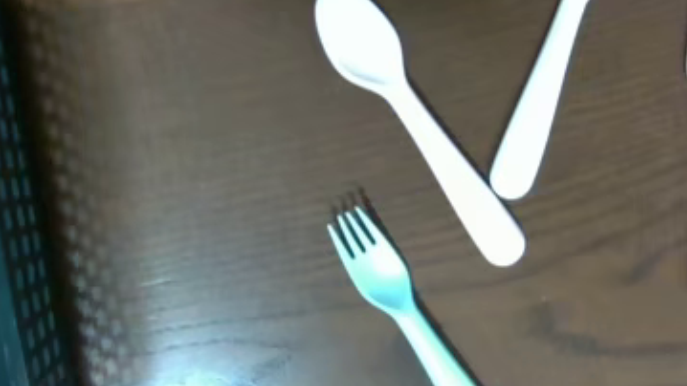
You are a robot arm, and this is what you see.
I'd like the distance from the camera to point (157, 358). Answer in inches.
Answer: 11.8 in
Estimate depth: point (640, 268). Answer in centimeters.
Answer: 32.4 cm
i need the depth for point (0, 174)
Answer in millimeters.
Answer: 234 mm
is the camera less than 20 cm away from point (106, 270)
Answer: no
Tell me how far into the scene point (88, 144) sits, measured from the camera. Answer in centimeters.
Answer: 29.2 cm
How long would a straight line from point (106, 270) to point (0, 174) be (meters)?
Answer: 0.077 m
